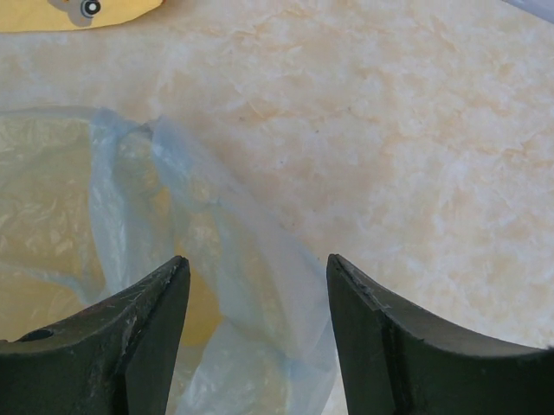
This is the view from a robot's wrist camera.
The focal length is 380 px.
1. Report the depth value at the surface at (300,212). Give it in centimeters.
approx. 42.6 centimeters
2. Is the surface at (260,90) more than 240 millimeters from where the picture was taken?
yes
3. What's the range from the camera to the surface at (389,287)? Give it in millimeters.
approx. 434 millimeters
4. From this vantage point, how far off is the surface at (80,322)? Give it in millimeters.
approx. 80 millimeters
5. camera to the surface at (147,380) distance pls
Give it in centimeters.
approx. 9.3 centimeters
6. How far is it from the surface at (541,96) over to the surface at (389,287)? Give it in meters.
approx. 0.306 meters
